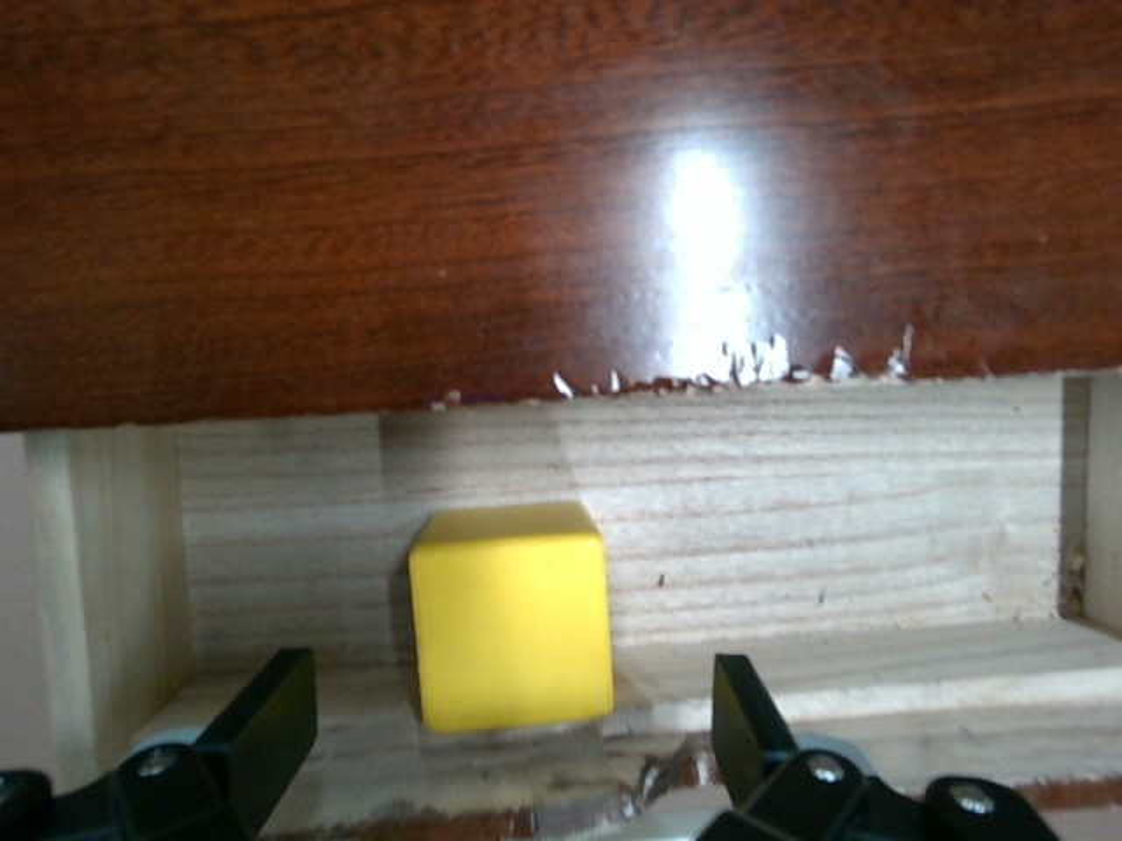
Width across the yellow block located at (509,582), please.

About 49 millimetres.

